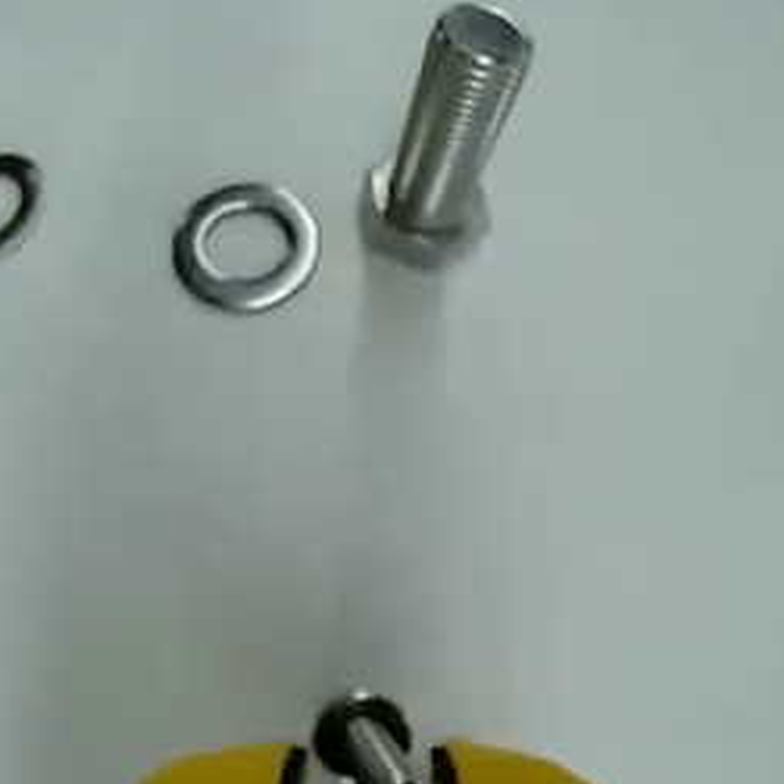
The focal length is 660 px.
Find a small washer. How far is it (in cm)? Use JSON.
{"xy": [242, 295], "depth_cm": 15.3}
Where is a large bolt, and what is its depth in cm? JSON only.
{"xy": [423, 201], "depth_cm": 14.1}
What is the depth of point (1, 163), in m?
0.155
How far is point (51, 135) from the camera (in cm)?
15.9
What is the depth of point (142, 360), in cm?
14.8
